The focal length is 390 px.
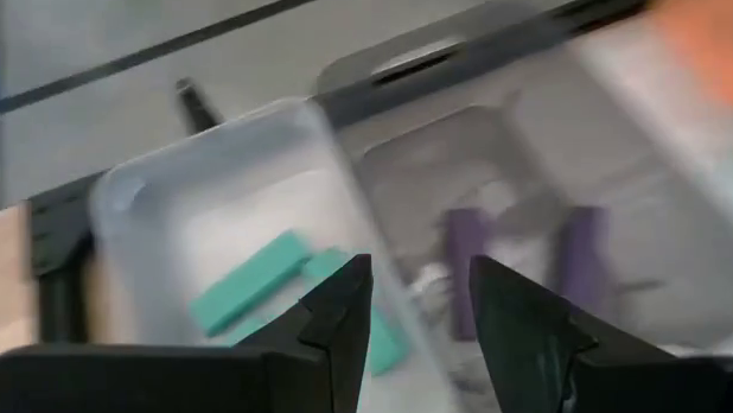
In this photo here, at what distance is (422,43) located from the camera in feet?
0.730

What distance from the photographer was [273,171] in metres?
0.271

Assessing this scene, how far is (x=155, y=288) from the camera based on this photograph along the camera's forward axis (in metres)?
0.229

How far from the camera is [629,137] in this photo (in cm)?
26.7

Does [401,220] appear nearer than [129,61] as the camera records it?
Yes

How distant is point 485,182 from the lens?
0.262 m

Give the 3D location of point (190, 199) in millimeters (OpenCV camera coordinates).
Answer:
(-120, -4, 264)

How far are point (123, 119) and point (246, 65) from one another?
486mm

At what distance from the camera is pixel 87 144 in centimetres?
138.8

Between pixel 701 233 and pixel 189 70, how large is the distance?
1.623m

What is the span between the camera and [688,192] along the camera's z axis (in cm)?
24.7

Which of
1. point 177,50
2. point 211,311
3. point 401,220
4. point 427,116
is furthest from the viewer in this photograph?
point 177,50

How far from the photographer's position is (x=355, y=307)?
8.2cm

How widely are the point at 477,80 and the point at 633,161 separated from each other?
0.125 metres

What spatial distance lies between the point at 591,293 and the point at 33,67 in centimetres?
210.0

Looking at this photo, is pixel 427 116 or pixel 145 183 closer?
pixel 145 183

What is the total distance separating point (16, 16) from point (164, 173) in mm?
2198

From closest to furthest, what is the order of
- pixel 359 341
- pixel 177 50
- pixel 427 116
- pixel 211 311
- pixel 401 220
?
1. pixel 359 341
2. pixel 211 311
3. pixel 401 220
4. pixel 427 116
5. pixel 177 50

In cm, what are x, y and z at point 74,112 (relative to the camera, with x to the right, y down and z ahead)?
(-110.0, -35.5, 145.6)

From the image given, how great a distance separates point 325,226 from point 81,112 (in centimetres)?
162.9

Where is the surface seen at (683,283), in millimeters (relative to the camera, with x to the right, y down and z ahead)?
(191, 46, 225)

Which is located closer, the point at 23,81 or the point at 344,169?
the point at 344,169

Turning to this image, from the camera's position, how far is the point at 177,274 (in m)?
0.250
